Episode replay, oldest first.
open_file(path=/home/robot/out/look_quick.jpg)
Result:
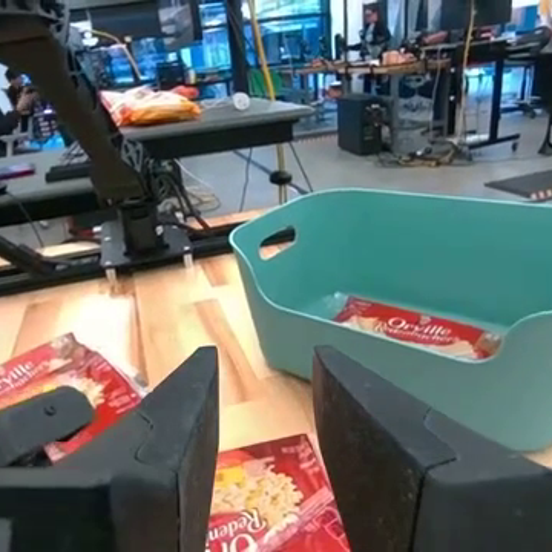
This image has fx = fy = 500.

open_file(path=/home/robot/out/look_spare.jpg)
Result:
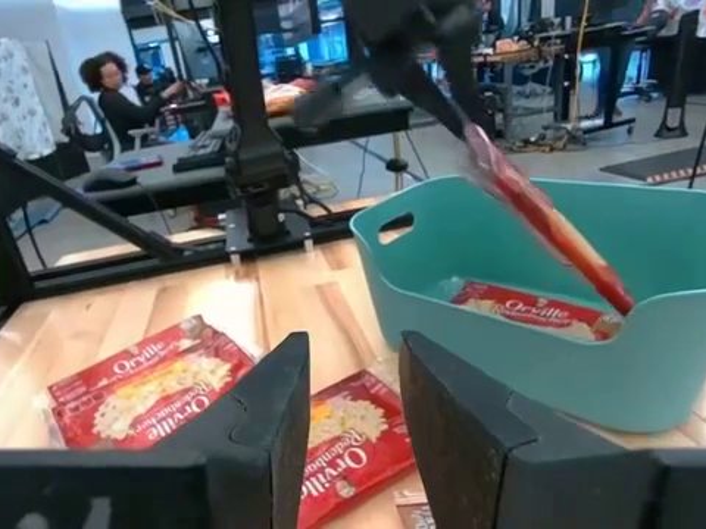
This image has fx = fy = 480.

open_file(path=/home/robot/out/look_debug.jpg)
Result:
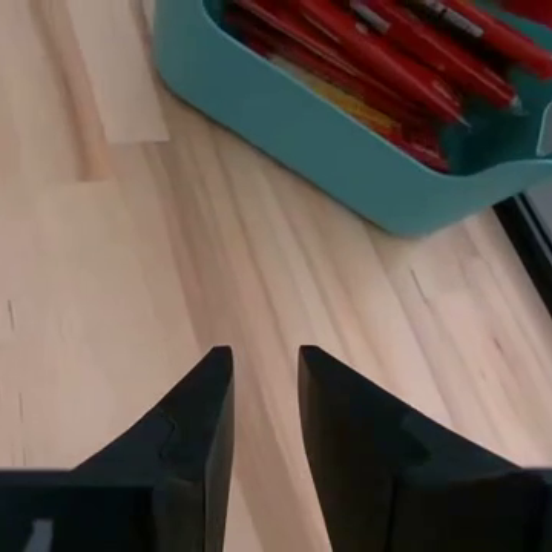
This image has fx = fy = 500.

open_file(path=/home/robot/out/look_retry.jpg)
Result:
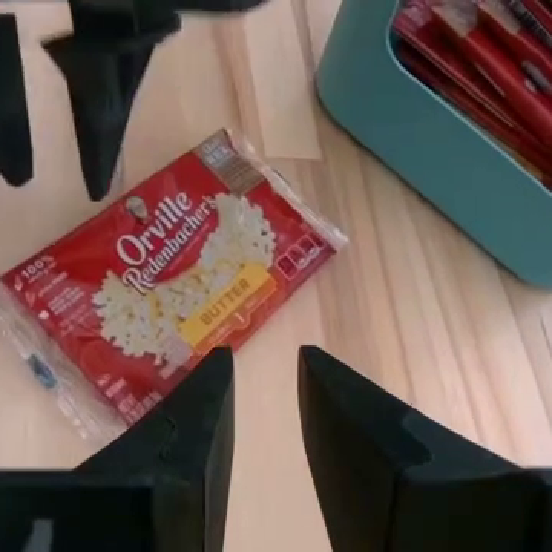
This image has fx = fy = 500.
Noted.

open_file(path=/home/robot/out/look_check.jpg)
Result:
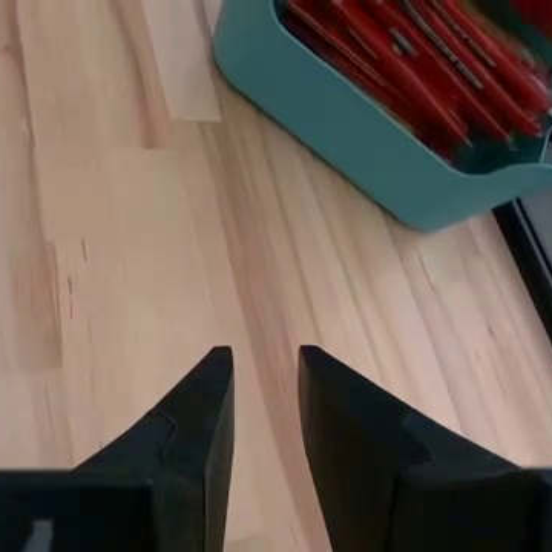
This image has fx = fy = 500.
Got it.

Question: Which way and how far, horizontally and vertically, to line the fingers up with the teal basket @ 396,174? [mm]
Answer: 111 mm to the right / 2 mm up.

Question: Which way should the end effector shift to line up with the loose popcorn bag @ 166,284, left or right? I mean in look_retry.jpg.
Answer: Left.

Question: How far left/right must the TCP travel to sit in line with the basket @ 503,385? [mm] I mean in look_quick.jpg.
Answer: 151 mm to the right.

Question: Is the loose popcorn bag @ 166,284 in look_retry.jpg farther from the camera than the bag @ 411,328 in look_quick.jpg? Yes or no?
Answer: No.

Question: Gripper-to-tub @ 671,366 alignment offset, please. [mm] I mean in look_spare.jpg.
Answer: 195 mm to the right / 93 mm down.

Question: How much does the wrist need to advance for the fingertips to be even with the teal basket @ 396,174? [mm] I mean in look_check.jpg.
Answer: Approx. 259 mm.

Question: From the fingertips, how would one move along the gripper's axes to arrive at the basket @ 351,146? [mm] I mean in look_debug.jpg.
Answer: 63 mm to the right / 26 mm up / 201 mm forward.

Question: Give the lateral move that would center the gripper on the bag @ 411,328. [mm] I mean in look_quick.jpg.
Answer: 153 mm to the right.

